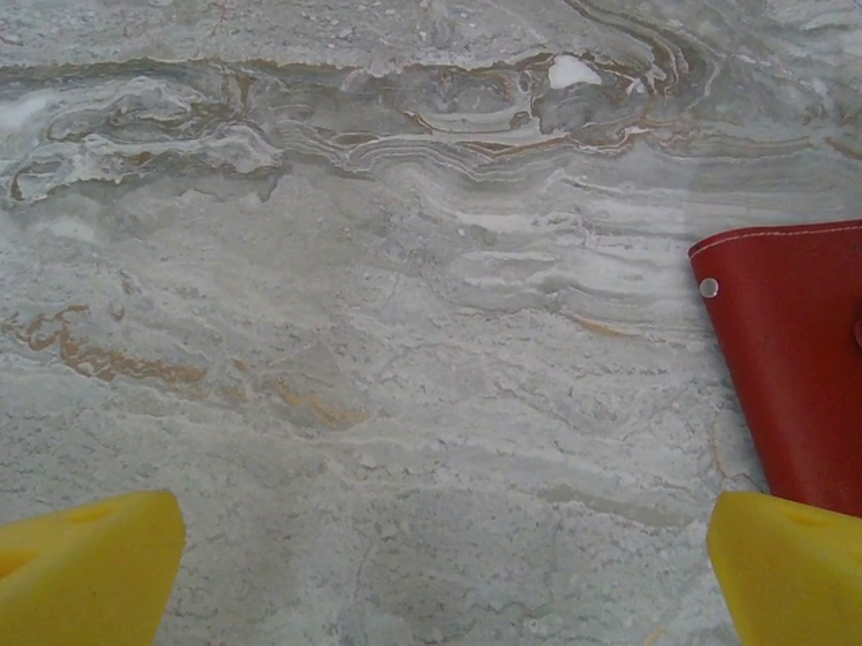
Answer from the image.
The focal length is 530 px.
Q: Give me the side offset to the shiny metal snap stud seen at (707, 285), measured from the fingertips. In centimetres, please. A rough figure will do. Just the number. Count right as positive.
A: 9
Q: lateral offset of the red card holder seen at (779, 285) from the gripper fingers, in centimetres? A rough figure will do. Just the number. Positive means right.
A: 11
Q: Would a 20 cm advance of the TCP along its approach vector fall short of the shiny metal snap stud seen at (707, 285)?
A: no
